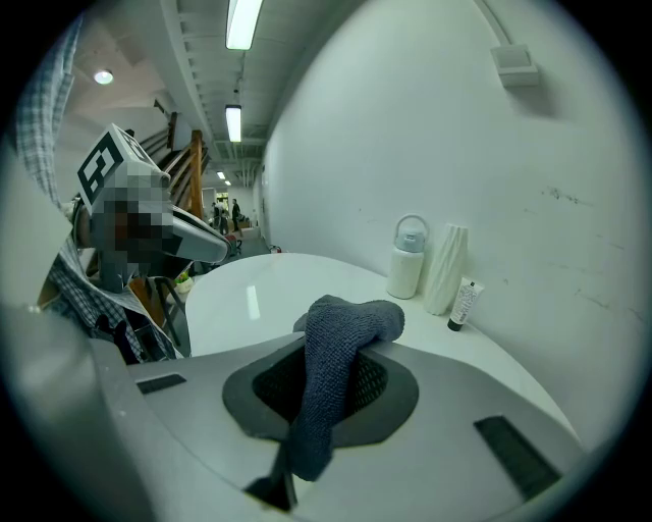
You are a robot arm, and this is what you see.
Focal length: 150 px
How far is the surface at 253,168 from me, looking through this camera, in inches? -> 142.2 in
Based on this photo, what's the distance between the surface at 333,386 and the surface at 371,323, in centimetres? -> 4.2 cm
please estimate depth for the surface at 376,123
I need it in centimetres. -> 42.5 cm
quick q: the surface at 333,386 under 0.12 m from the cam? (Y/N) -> Y
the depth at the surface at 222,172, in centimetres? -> 340.1 cm
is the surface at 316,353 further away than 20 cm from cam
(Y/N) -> N
